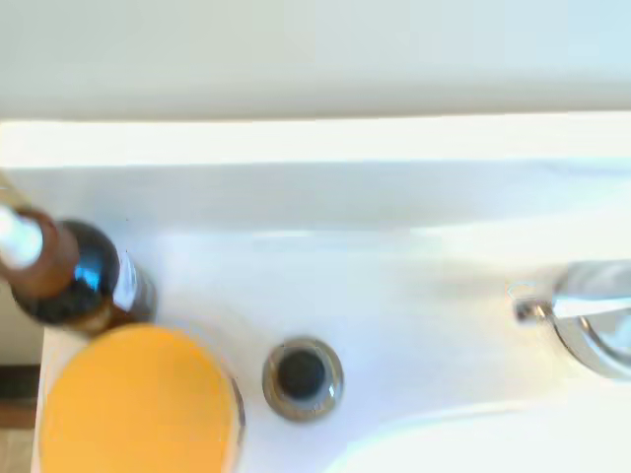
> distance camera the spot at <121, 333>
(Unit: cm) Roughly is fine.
25
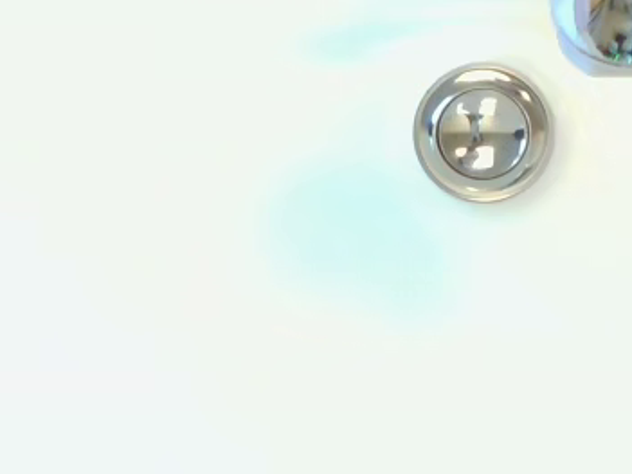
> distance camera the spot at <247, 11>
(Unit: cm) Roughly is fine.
31
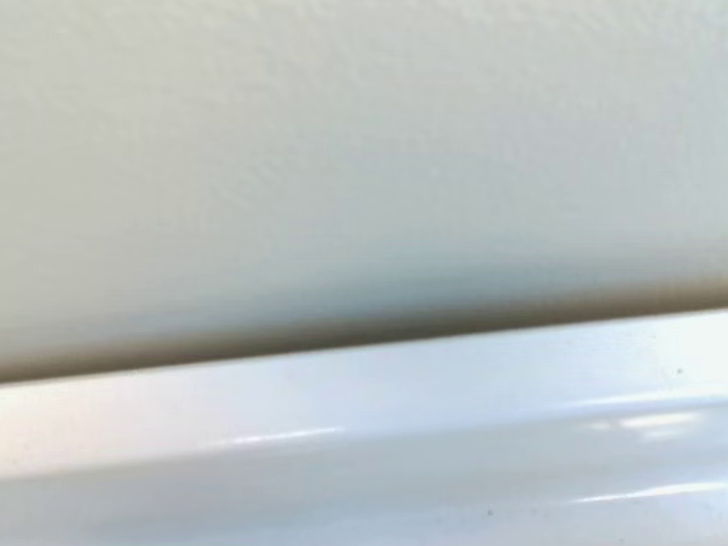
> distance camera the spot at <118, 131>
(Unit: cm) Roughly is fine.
14
